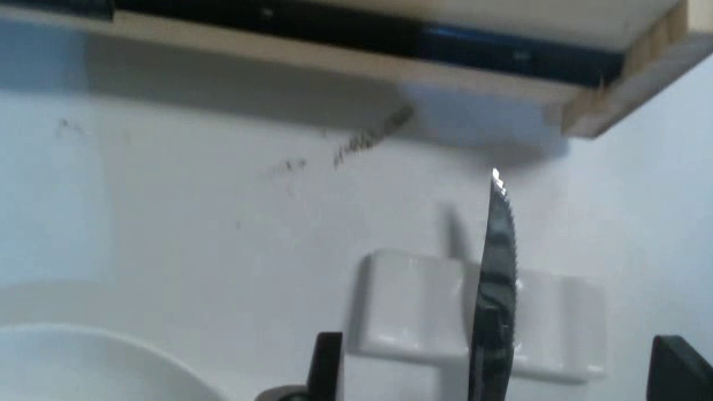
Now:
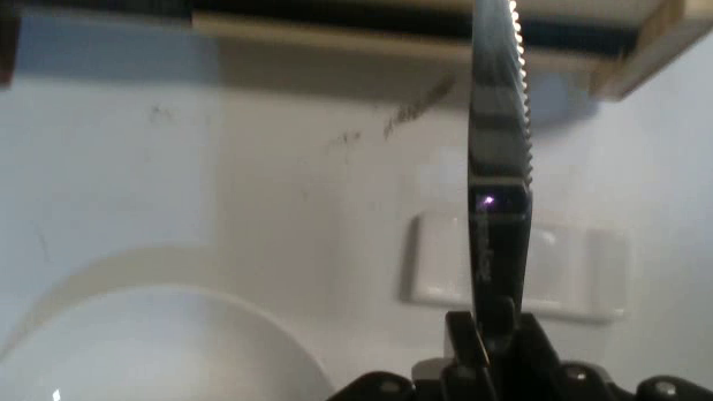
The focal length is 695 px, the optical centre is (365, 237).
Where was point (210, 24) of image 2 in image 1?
[135, 21]
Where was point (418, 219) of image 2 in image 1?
[370, 259]
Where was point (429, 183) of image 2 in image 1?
[383, 220]
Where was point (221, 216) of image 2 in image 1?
[138, 250]
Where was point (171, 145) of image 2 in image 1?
[81, 165]
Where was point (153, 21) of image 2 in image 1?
[66, 13]
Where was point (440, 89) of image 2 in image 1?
[397, 117]
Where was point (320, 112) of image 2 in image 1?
[262, 135]
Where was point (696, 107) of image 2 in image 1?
[669, 150]
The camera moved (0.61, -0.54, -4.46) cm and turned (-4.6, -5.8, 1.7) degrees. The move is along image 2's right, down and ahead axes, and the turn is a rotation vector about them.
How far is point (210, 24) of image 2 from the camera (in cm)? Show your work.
In image 1: (135, 21)
Lens distortion: small
Corrected for the turn = (135, 21) rotated by (4.6, 5.8, -1.7) degrees = (199, -29)
Shift in y = -29 - 24 = -53 px
Pixels from centre = -29 - 237 = -266 px
Depth = (focal length × move down - pixels from centre × move ahead) / shift = (695 × (-0.54) - (-266) × (-4.46)) / (-53) = (-375.3 - 1186.36) / (-53) = -1561.66 / (-53) = 29.5 cm
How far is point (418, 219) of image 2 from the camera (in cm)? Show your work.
In image 1: (370, 259)
Lens distortion: small
Corrected for the turn = (370, 259) rotated by (4.6, 5.8, -1.7) degrees = (441, 202)
Shift in x = 441 - 418 = 23 px
Pixels from centre = 441 - 365 = 76 px
Depth = (focal length × move right - pixels from centre × move ahead) / shift = (695 × 0.61 - 76 × (-4.46)) / 23 = (423.95 - (-338.96)) / 23 = 762.91 / 23 = 33.2 cm
